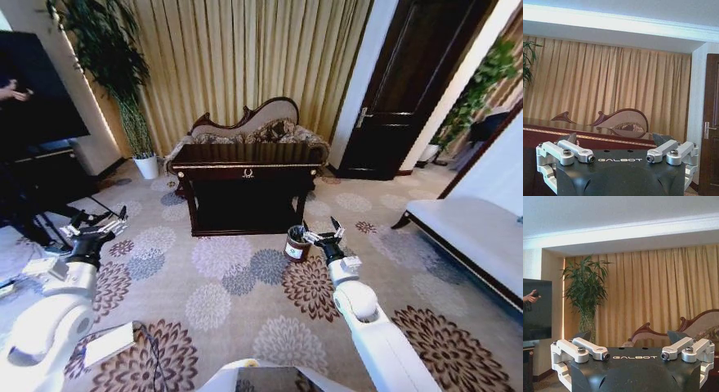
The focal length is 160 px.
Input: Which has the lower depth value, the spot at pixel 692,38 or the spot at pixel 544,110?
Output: spot at pixel 692,38
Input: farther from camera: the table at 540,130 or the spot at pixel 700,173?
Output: spot at pixel 700,173
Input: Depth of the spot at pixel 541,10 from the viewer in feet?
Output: 8.0
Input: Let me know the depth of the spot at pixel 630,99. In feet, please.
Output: 10.7
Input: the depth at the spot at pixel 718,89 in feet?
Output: 7.9
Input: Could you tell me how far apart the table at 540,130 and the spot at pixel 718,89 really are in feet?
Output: 7.9
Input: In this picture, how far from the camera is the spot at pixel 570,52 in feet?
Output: 10.6
